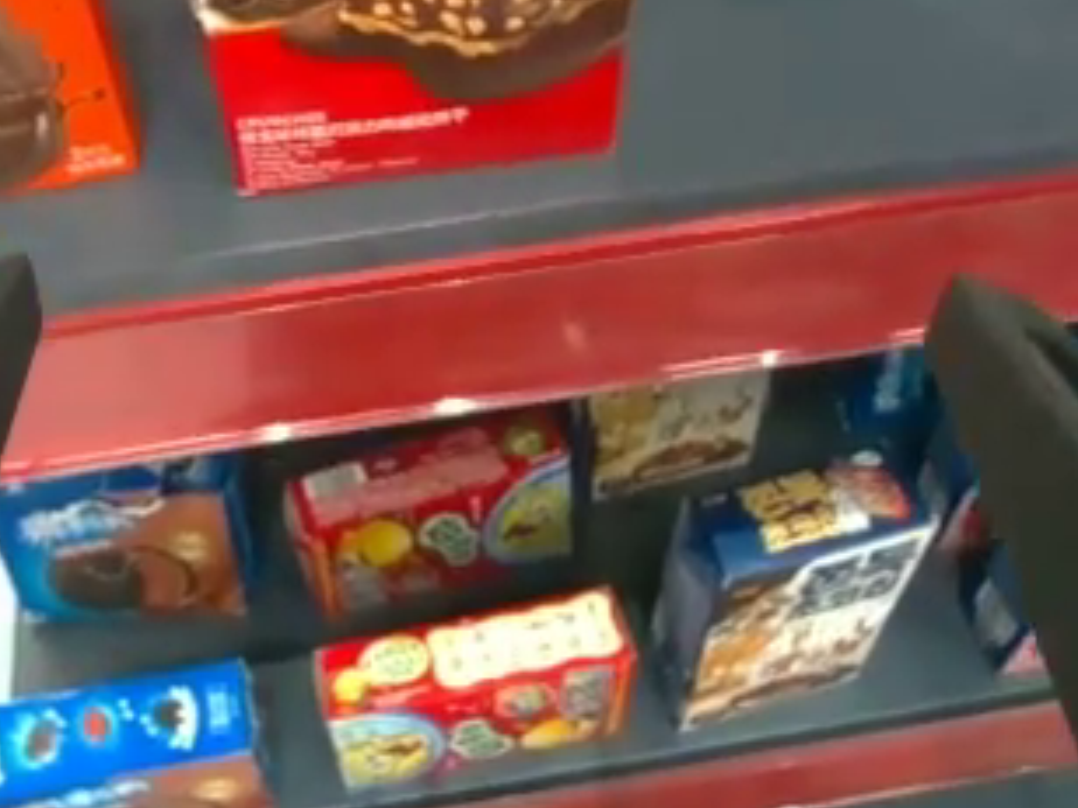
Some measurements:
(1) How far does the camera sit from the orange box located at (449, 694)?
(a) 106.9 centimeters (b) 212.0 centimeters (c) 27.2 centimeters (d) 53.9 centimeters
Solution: d
